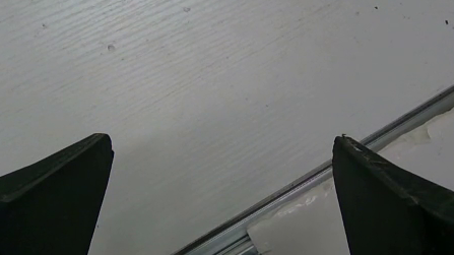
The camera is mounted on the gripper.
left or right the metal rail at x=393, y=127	Right
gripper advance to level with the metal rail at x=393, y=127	7.9 cm
